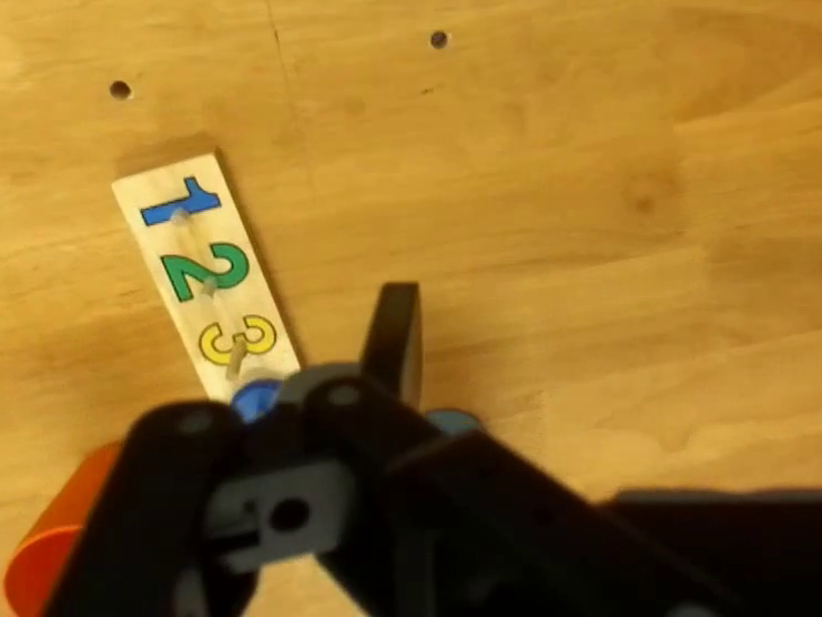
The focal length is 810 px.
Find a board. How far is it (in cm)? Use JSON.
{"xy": [178, 199], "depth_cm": 41.9}
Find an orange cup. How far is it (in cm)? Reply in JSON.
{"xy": [34, 565], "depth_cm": 40.7}
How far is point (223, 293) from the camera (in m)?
0.439
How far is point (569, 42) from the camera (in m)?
0.428
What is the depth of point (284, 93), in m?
0.416
